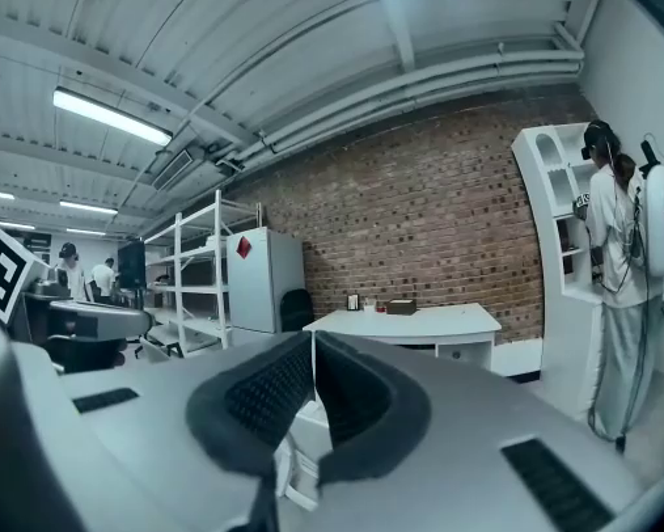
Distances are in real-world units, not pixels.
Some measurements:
Query: Measure how far the spot at (x=170, y=138) and the spot at (x=286, y=226) are from each other. Reply in plain English.
Result: Roughly 1.51 metres.
Query: Measure how far the spot at (x=308, y=79) and the spot at (x=197, y=161) are from each other. Reply in plain English.
Result: Roughly 1.68 metres.
Query: Measure how far the spot at (x=325, y=199) and the spot at (x=139, y=199) are from each other. Reply in plain English.
Result: Roughly 3.96 metres.
